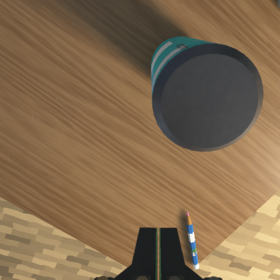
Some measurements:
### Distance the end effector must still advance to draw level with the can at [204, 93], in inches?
0.4 inches.

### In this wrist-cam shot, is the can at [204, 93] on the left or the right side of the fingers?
Right.

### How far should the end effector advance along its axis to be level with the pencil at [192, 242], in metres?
0.142 metres.

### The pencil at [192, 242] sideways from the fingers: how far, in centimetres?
Right by 4.2 centimetres.

